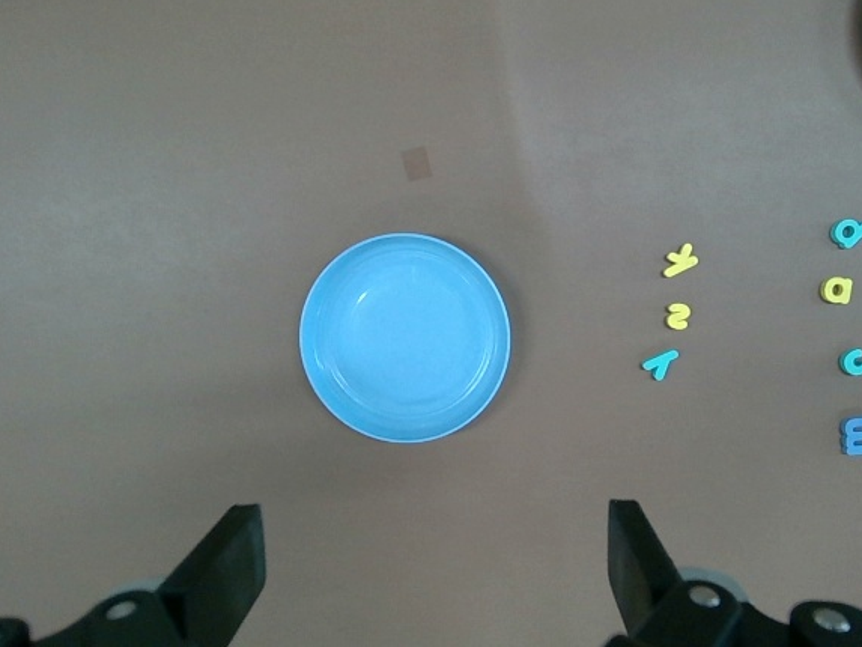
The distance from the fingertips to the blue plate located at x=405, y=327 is 16.0in.
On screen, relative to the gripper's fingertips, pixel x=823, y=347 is higher.
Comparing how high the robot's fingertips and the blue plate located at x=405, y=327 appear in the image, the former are lower.
